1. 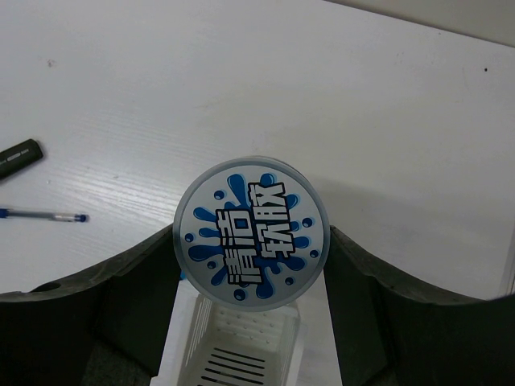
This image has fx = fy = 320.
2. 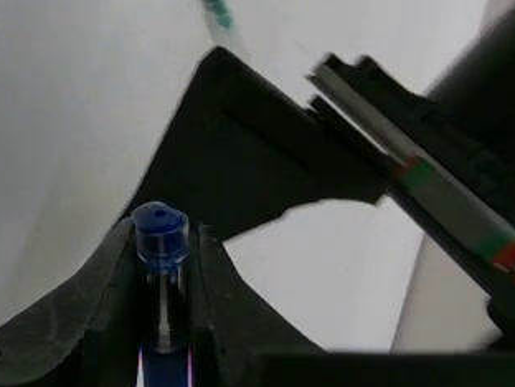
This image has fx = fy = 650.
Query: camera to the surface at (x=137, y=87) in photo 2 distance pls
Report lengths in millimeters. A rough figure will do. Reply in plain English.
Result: Roughly 345 millimeters.
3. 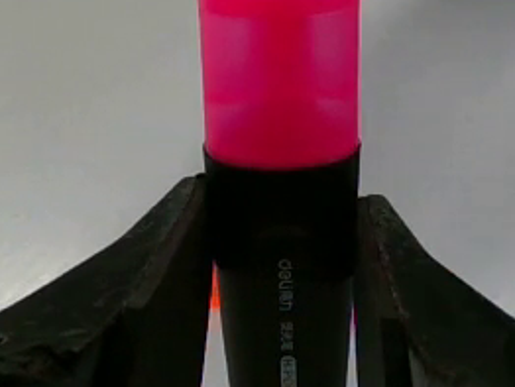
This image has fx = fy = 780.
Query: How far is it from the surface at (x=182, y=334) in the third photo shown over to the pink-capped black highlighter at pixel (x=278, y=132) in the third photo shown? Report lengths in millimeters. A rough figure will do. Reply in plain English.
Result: It comes to 44 millimeters.
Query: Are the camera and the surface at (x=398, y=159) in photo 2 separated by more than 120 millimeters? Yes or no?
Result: Yes.
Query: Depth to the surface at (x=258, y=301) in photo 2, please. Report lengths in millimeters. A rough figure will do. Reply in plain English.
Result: The camera is 98 millimeters from the surface at (x=258, y=301) in photo 2.
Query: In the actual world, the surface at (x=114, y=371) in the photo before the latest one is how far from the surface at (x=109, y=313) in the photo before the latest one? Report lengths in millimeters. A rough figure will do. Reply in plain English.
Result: Roughly 11 millimeters.
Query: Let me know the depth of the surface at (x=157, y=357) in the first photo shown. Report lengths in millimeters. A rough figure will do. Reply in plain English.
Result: 111 millimeters.
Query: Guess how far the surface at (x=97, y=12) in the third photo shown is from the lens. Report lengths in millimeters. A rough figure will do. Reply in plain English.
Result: It's about 390 millimeters away.
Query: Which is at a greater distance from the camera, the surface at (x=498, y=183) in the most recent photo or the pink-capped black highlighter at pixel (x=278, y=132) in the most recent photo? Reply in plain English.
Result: Looks like the surface at (x=498, y=183) in the most recent photo.
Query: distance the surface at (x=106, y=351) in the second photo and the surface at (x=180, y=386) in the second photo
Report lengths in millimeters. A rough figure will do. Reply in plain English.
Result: Close to 59 millimeters.
